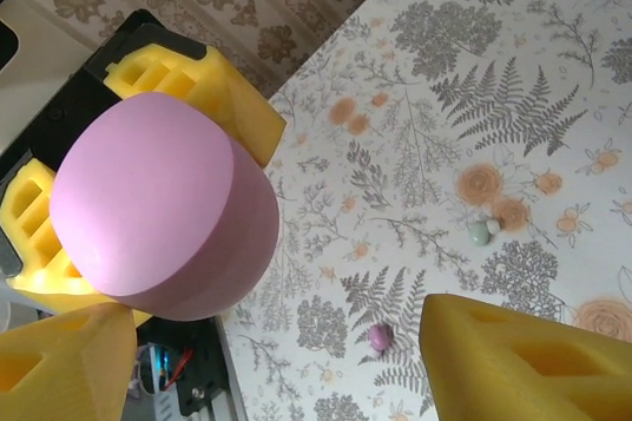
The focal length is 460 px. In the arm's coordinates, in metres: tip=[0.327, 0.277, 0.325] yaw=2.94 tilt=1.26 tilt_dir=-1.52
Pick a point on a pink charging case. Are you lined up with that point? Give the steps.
Pink charging case: pixel (165, 214)
Spot straight below the gripper: (278, 317)
Gap right in the picture ≈ -0.002 m
Gap up in the picture ≈ 0.012 m
Picture right, in the arm's axes = (cos(yaw), sin(yaw)) = (cos(2.94), sin(2.94)) = (-0.980, 0.200)
Picture up, in the arm's axes = (-sin(yaw), cos(yaw)) = (-0.200, -0.980)
Move = gap right * picture right + gap up * picture up = -0.002 * (-0.980, 0.200) + 0.012 * (-0.200, -0.980) = (0.000, -0.012) m
Goal = tip + move = (0.327, 0.277) + (0.000, -0.012) = (0.327, 0.265) m
Distance to move = sqrt(0.000^2 + (-0.012)^2) = 0.012 m
Lined up (within 0.02 m)? 0.012 < 0.02, so yes
